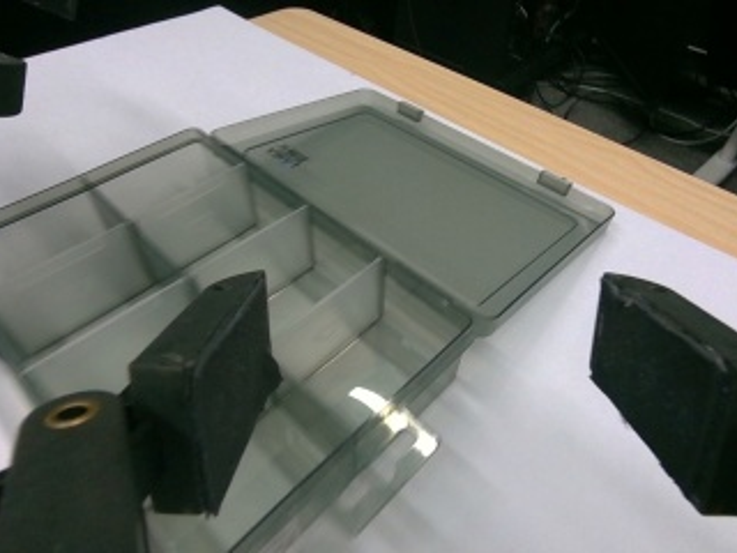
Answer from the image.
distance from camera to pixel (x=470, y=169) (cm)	31.7
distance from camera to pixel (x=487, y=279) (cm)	25.2
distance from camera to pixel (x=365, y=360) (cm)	22.4
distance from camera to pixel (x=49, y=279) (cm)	21.5
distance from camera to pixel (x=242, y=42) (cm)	45.3
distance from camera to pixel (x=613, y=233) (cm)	27.9
